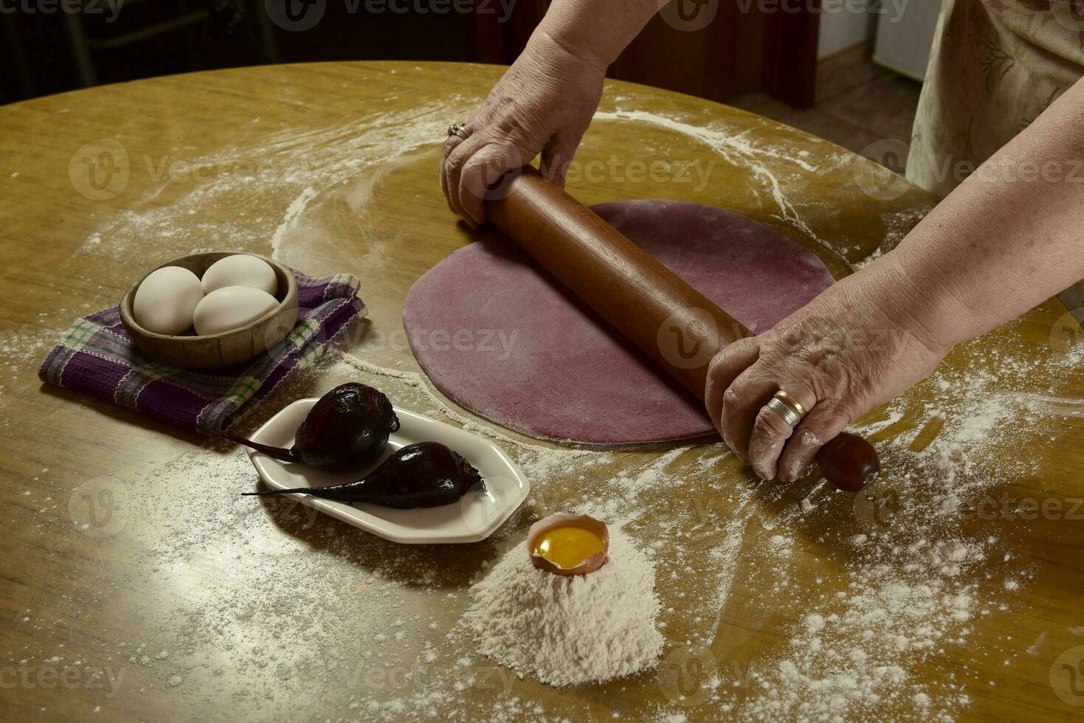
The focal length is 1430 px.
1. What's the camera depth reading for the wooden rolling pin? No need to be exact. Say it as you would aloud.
one hundred eight centimetres
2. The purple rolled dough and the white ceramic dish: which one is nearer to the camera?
the white ceramic dish
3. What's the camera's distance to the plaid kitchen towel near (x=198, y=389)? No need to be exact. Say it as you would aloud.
one hundred six centimetres
